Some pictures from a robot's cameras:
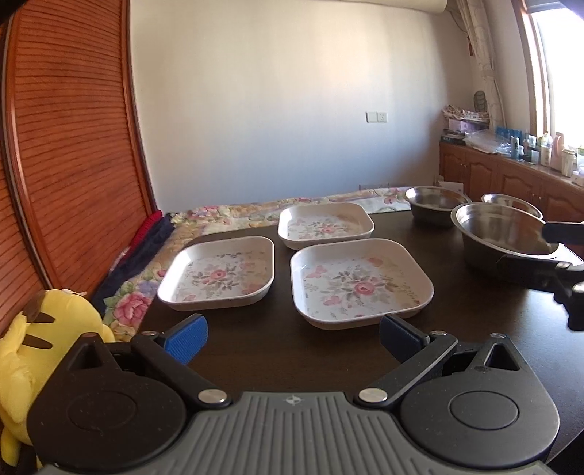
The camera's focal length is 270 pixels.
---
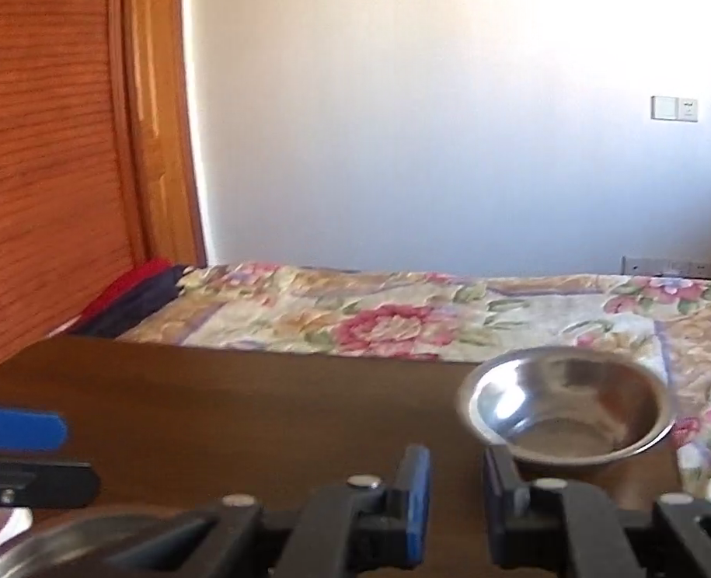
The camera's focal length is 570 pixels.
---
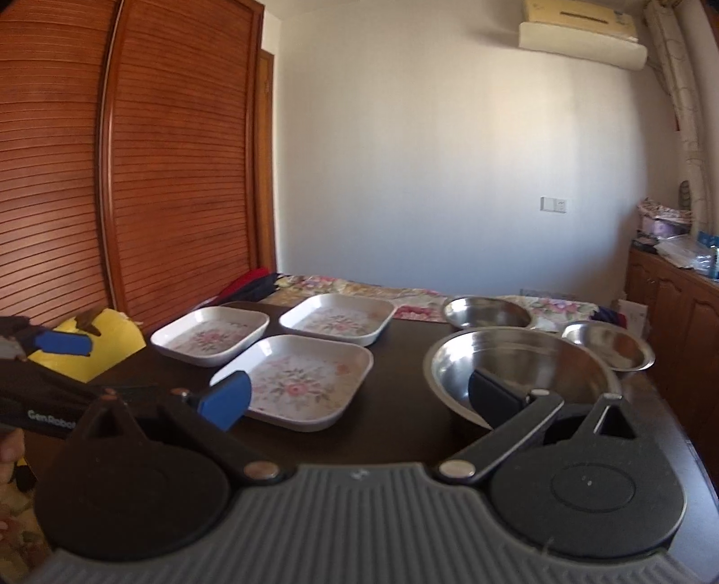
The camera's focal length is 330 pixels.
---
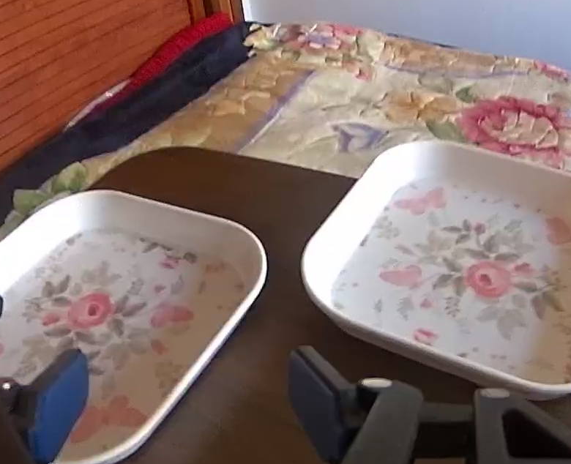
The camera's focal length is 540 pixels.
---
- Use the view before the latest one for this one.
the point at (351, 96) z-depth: 1967 mm.
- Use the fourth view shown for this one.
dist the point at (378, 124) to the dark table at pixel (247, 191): 629 mm.
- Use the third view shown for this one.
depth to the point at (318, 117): 2079 mm.
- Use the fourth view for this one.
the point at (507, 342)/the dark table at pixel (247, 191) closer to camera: The point at (507, 342).
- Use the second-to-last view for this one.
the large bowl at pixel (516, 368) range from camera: 290 mm.
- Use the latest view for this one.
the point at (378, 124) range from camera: 899 mm.
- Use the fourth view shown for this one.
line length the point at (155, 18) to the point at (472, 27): 1219 mm.
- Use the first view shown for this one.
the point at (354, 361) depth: 209 mm.
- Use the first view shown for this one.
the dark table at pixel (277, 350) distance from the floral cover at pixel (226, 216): 1155 mm.
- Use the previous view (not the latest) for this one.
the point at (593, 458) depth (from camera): 50 mm.
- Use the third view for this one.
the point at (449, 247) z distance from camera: 2052 mm.
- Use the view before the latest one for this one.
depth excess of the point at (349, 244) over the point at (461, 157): 398 mm.
